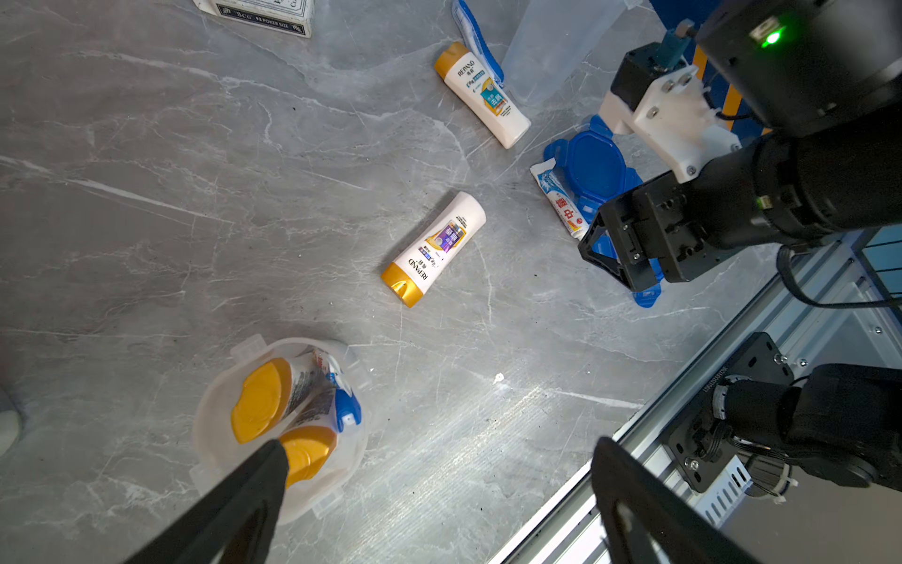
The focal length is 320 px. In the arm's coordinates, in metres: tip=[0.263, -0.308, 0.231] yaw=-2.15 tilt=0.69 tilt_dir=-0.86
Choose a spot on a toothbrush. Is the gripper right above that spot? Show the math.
Toothbrush: at (476, 39)
Where the gripper would land: (391, 378)
Offset right in the image ~ 0.086 m
Offset up in the image ~ 0.350 m
Image right, in the arm's axes = (cos(yaw), sin(yaw)) = (cos(-2.15), sin(-2.15)) = (-0.547, -0.837)
Image up, in the arm's axes = (-sin(yaw), cos(yaw)) = (0.837, -0.547)
Move = offset right * image right + offset up * image up = 0.086 * (-0.547, -0.837) + 0.350 * (0.837, -0.547) = (0.246, -0.263) m
Goal = tip + move = (0.263, -0.308) + (0.246, -0.263) = (0.509, -0.571) m
Length of the move = sqrt(0.246**2 + (-0.263)**2) = 0.360 m
Lined up (within 0.02 m)? 0.360 >= 0.02, so no
